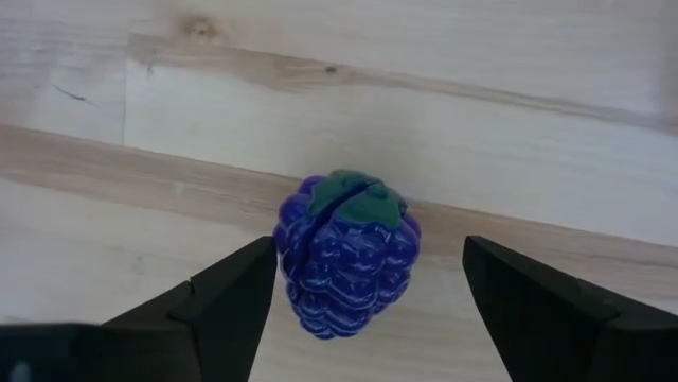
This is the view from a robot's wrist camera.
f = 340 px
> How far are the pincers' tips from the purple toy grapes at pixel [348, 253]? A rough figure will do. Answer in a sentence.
The separation between the fingertips and the purple toy grapes at pixel [348, 253] measures 1 centimeter.
